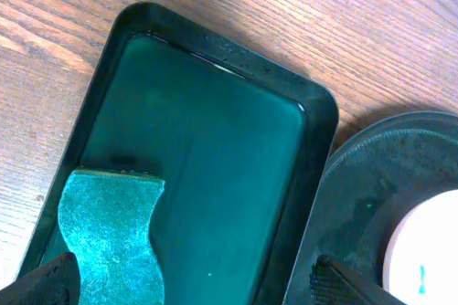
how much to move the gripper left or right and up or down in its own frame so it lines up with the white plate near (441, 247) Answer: 257 mm to the right, then 140 mm down
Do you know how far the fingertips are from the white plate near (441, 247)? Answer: 338 mm
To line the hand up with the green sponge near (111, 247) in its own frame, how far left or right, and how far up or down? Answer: 58 mm to the left, then 70 mm down
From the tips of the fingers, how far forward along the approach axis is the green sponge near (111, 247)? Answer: 89 mm
